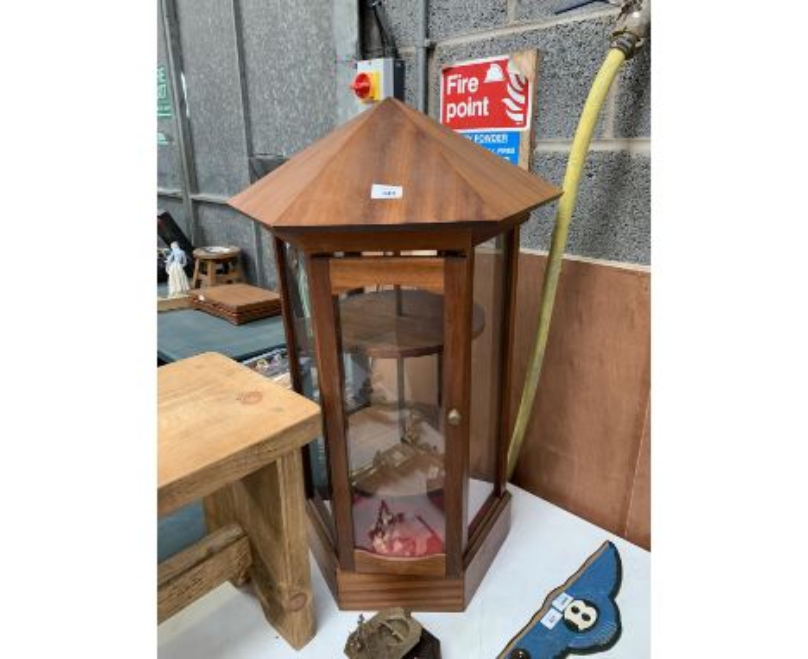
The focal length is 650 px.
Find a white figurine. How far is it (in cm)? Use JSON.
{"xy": [176, 271], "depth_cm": 284.0}
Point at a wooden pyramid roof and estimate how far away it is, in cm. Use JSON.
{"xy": [391, 161], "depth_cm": 95.7}
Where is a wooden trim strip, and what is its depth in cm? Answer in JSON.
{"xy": [456, 402], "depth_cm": 103.4}
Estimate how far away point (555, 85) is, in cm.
127.4
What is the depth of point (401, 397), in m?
1.236
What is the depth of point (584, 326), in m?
1.347
